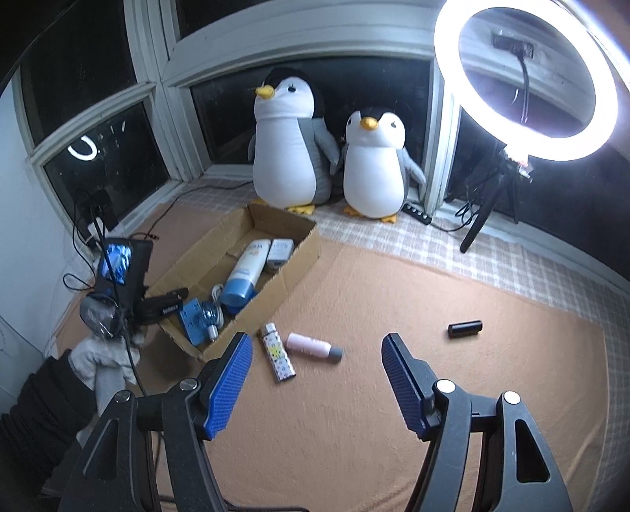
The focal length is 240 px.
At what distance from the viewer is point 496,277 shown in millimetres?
346

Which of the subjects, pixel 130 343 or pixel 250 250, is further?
pixel 250 250

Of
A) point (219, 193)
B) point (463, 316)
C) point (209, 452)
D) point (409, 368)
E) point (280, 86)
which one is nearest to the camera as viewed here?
point (409, 368)

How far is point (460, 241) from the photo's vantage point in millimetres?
409

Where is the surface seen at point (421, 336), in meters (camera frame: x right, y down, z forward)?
(0.142, 0.084, 0.300)

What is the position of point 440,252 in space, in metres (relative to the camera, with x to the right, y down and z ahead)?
(0.222, -0.038, 0.394)

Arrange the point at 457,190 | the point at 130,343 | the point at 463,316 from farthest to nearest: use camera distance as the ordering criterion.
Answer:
the point at 457,190 > the point at 463,316 > the point at 130,343

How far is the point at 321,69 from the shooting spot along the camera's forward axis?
0.37m

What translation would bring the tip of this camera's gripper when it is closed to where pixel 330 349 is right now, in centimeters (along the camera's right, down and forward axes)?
(1.6, 5.6, 15.8)

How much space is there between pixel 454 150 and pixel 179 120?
0.74 m

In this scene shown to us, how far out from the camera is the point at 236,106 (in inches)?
20.09

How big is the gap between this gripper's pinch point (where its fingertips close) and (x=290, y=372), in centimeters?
17.2

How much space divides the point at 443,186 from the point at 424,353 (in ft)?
1.09

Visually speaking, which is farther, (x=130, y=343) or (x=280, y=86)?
(x=280, y=86)

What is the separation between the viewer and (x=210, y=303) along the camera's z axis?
0.33 m

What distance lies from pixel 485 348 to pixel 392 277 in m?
0.18

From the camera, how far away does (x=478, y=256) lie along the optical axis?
0.38 meters

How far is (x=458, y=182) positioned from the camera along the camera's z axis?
0.42 meters

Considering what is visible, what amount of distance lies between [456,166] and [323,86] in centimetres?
32.1

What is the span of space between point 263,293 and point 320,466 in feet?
0.72

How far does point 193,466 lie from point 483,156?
540 millimetres

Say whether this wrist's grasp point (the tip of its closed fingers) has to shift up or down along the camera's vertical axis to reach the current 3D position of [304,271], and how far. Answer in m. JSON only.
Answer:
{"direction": "up", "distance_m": 0.041}

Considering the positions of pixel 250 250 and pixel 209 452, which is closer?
pixel 209 452

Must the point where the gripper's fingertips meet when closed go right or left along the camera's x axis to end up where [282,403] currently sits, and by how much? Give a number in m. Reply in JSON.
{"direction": "left", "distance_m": 0.042}

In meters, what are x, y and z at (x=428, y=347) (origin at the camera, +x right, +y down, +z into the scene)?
(0.148, 0.097, 0.288)

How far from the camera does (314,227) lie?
0.36m

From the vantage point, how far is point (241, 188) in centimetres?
60.5
